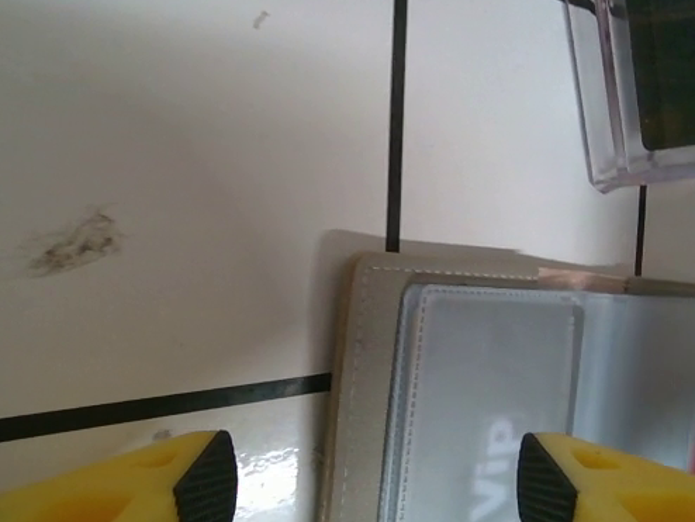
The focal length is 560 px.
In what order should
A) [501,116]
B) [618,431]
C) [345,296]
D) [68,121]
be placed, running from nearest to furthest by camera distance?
[68,121], [345,296], [501,116], [618,431]

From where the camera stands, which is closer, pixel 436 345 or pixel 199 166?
pixel 199 166

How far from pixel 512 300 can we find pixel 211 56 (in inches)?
3.73

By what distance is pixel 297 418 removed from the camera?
0.12m

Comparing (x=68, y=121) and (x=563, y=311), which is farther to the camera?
(x=563, y=311)

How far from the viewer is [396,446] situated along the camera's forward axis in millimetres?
127

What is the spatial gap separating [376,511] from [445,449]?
0.92 inches

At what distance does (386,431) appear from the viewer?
12.5 cm

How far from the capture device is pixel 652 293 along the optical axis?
0.18m

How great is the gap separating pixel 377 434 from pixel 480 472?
39 mm

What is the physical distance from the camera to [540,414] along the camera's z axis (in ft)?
0.50

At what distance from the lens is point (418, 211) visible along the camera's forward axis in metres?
0.13

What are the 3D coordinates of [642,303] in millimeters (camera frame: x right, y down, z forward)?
(96, 14, 177)

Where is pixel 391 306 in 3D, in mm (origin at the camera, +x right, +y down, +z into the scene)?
(10, 10, 127)

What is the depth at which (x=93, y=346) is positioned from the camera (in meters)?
0.10

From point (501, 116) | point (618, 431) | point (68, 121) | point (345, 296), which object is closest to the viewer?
point (68, 121)

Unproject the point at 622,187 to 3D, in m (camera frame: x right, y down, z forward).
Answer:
(0.087, -0.023, 0.171)

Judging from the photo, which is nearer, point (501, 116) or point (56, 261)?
point (56, 261)

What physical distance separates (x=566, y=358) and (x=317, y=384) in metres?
0.08

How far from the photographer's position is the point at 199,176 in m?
0.10

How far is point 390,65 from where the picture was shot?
4.89 inches

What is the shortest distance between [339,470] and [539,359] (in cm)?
6.5

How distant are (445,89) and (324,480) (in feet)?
0.31
